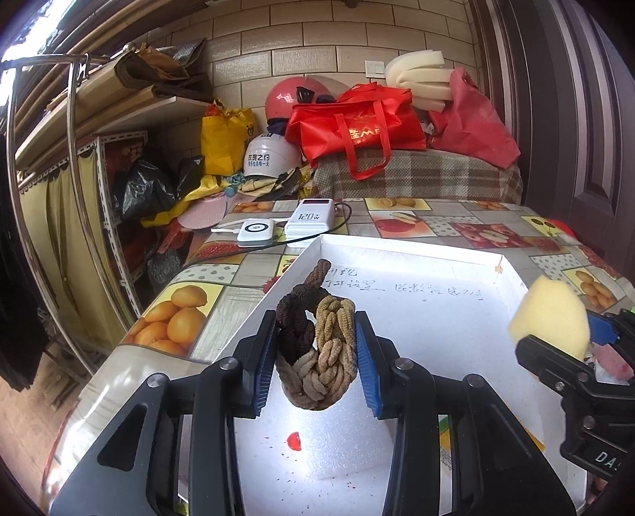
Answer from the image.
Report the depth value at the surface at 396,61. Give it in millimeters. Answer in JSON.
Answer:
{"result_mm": 602}
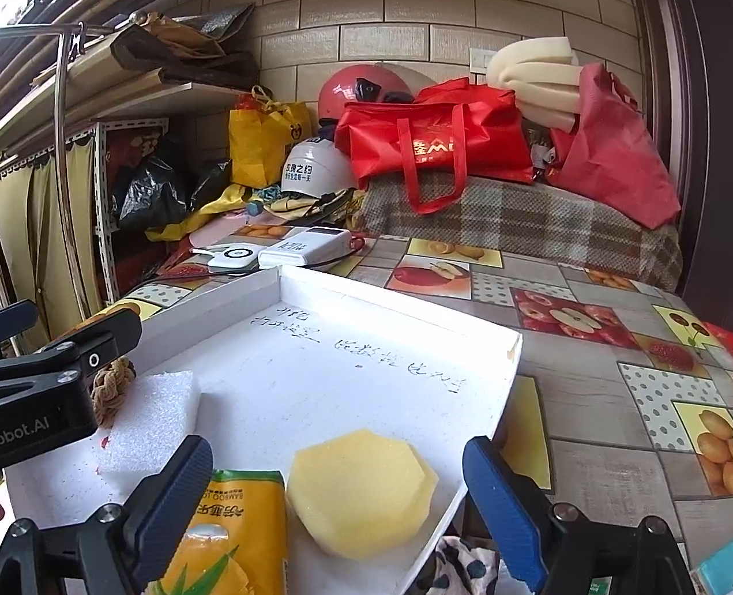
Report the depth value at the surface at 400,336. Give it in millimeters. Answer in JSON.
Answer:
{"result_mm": 298}
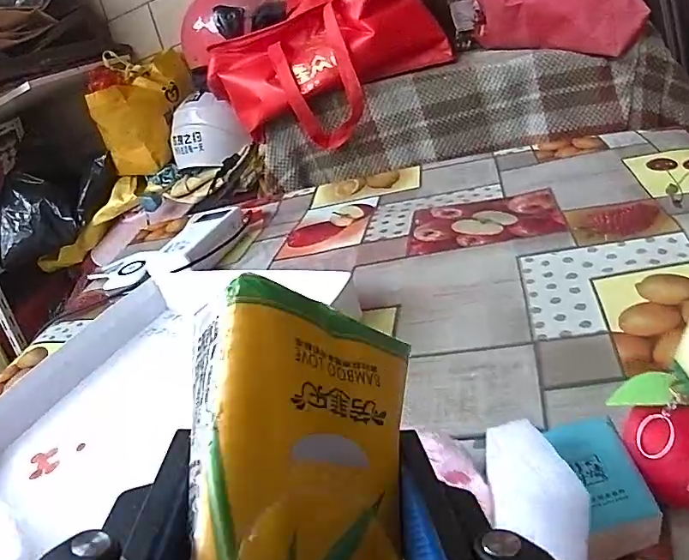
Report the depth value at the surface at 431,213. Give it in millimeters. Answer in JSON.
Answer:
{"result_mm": 596}
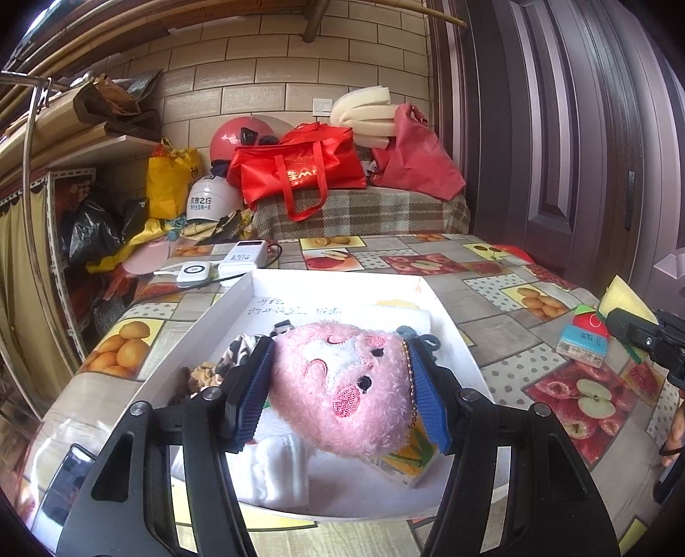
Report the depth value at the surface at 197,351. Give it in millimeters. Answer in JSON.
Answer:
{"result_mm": 225}
